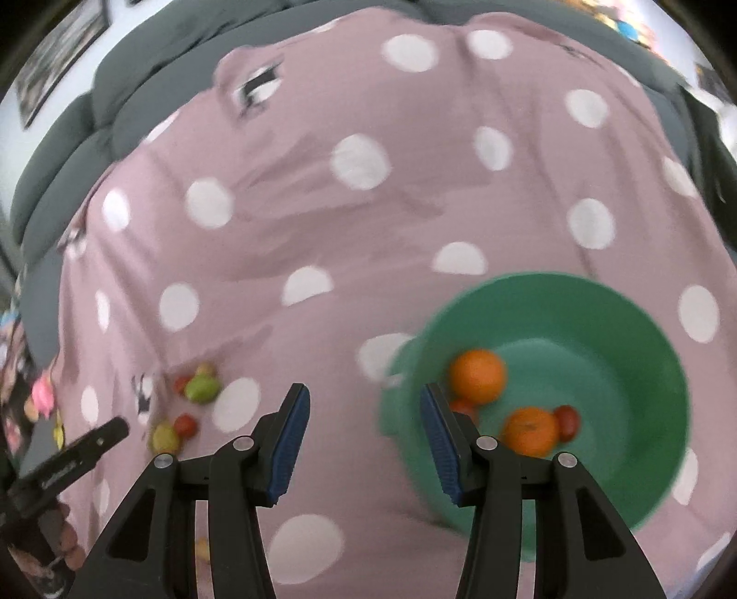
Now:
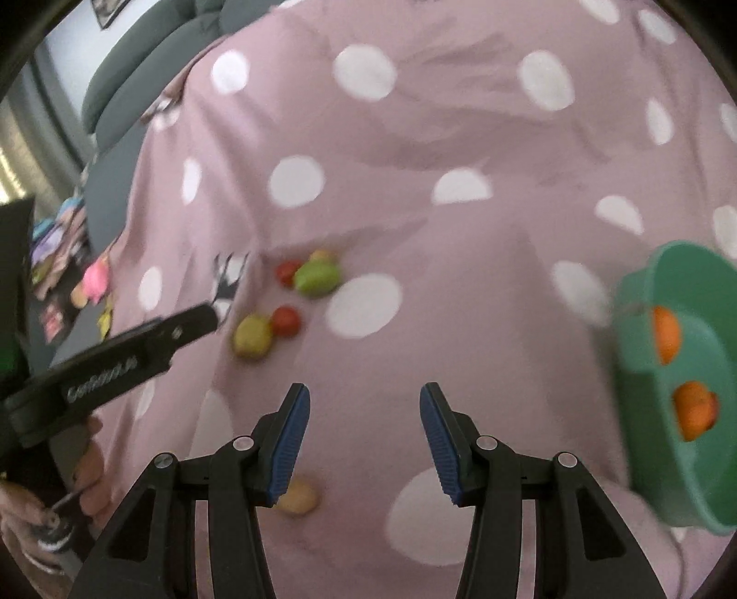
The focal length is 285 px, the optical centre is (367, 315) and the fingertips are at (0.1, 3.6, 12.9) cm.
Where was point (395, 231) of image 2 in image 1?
[252, 339]
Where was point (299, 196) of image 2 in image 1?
[182, 319]
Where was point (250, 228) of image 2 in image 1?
[151, 351]
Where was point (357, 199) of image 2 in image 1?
[224, 315]
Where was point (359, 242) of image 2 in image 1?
[227, 353]
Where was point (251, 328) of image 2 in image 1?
[162, 434]
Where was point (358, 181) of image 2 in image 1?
[224, 298]
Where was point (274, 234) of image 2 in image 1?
[169, 354]
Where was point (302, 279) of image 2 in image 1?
[192, 391]
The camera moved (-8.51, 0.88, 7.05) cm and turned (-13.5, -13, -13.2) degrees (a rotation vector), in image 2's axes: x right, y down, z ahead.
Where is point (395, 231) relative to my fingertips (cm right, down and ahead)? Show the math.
Match in image 1: (252, 339)
Lens distortion: too large to triangulate
Depth by eye: about 26.8 cm
Right of the camera: about 2.8 cm
Down from the camera: about -8.2 cm
From the fingertips = (right, down, depth) - fingertips = (2.8, -8.2, 26.8) - (0.1, 3.6, 12.9) = (2.7, -11.8, 13.9) cm
Would closing now pinch that exact spot? no
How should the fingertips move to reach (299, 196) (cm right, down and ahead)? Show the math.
Match in image 1: (182, 319)
Lens distortion: too large to triangulate
Depth by eye: about 30.6 cm
Right of the camera: about -8.0 cm
Down from the camera: about -14.0 cm
From the fingertips = (right, down, depth) - fingertips = (-8.0, -14.0, 30.6) - (0.1, 3.6, 12.9) = (-8.1, -17.6, 17.7) cm
Would closing now pinch that exact spot? no
